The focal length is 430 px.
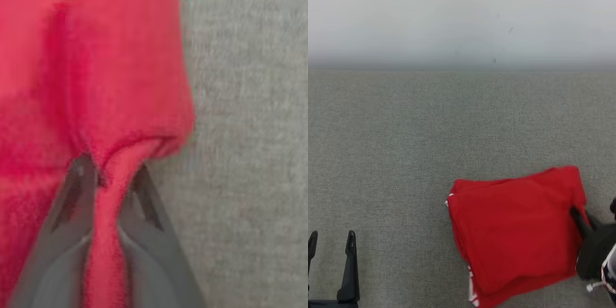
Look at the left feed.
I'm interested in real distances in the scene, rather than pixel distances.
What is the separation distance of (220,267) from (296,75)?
6.0 cm

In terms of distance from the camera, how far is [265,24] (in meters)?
0.137

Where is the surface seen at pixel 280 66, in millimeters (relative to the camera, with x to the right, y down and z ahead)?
(37, -26, 129)

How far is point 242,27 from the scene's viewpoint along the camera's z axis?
0.138 meters

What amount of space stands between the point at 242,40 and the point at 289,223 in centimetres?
5.9

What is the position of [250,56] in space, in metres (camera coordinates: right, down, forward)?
(0.028, -0.029, 0.132)

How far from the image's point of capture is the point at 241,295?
0.102 m

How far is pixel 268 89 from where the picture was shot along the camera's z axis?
12.6 cm

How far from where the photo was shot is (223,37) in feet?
0.449

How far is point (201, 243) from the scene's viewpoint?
108 mm

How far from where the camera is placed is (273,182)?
113 mm

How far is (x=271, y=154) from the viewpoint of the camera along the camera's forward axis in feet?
0.383

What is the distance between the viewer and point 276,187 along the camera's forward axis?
0.113m

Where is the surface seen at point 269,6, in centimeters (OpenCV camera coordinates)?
(3.6, -4.7, 14.0)
